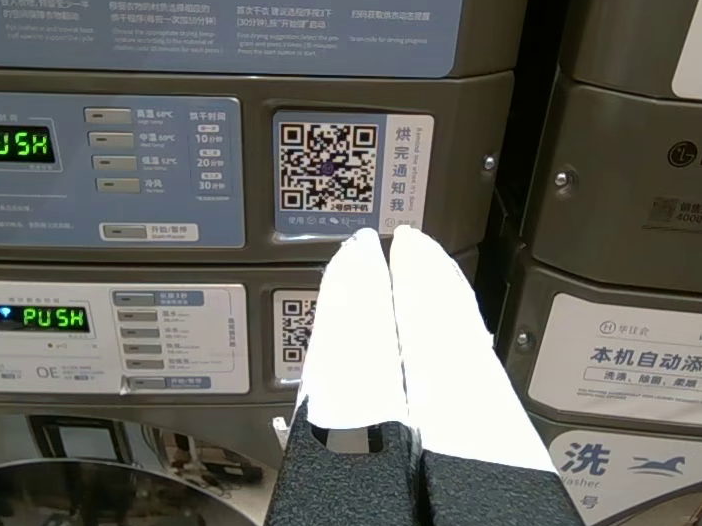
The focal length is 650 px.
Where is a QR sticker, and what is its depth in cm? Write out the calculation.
Pixel: (328, 152)
Endpoints: (278, 166), (376, 169)
Size in the image = √((376 − 278)² + (169 − 166)²) = 98 px
True size ≈ 6.2 cm
Depth = focal length × true size ÷ size in the image = 650 × 6.2 ÷ 98 = 41.1 cm
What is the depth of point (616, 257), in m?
0.435
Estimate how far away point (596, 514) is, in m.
0.573
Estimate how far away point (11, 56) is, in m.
0.365
